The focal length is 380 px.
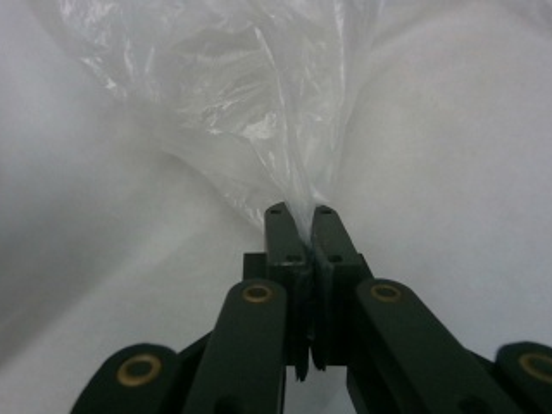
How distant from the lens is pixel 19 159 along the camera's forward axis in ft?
0.397

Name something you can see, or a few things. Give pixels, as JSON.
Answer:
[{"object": "film", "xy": [247, 95]}]

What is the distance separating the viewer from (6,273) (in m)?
0.110

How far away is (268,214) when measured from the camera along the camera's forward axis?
9.7 centimetres

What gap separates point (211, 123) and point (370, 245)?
62 millimetres

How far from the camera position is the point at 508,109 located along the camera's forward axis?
5.37 inches

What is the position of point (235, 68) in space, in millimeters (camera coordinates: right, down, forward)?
(-12, -42, 113)

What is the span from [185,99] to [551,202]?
0.407 feet

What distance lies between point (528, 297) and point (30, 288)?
0.152 meters

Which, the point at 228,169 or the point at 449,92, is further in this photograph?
the point at 449,92

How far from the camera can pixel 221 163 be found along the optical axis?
104 millimetres

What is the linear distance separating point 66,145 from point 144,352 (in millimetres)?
93

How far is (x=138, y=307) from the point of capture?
0.110 m

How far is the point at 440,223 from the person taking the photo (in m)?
0.123

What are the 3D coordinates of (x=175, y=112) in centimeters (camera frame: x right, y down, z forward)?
(-3.0, -2.8, 10.9)

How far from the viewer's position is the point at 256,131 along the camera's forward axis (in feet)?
0.353

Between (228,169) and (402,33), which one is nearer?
(228,169)
